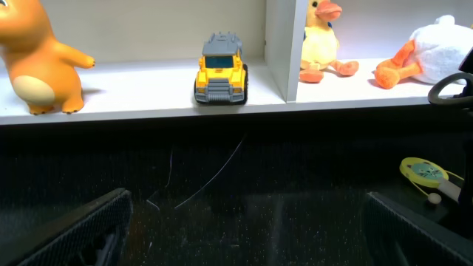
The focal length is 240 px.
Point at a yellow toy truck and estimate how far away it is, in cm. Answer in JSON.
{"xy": [220, 85], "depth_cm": 26.5}
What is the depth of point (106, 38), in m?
0.430
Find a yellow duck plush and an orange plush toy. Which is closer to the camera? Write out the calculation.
Yellow duck plush: pixel (321, 44), depth ≈ 34.0 cm
Orange plush toy: pixel (41, 60), depth ≈ 25.2 cm
Compare the depths: 25.2 < 34.0
Closer: orange plush toy
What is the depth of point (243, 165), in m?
0.352
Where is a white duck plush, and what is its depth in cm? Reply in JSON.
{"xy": [429, 58], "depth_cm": 29.5}
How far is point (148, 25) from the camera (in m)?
0.423
